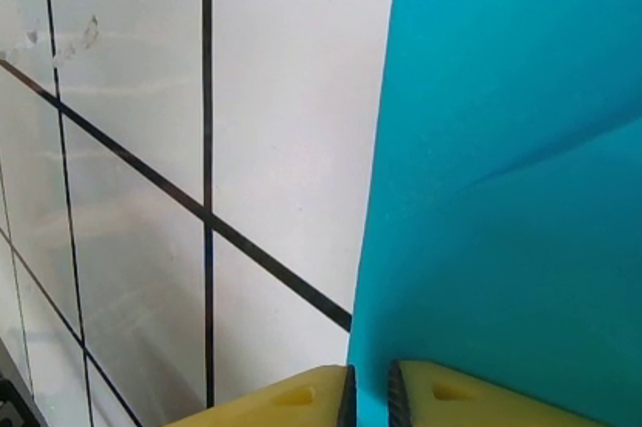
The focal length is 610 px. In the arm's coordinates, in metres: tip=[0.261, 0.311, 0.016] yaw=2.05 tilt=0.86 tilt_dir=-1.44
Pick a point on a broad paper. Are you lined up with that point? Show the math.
Broad paper: at (610, 102)
Where the gripper would land if it went straight down: (387, 388)
Error right in the picture ≈ 0.033 m
Error up in the picture ≈ 0.046 m
Picture right, in the arm's axes = (cos(yaw), sin(yaw)) = (cos(2.05), sin(2.05)) = (-0.461, 0.887)
Picture up, in the arm's axes = (-sin(yaw), cos(yaw)) = (-0.887, -0.461)
Move = error right · picture right + error up · picture up = 0.033 · (-0.461, 0.887) + 0.046 · (-0.887, -0.461) = (-0.056, 0.008) m
Goal = tip + move = (0.261, 0.311) + (-0.056, 0.008) = (0.205, 0.319) m
Length of the move = √((-0.056)² + 0.008²) = 0.057 m
Lined up (within 0.02 m)? 0.057 ≥ 0.02, so no
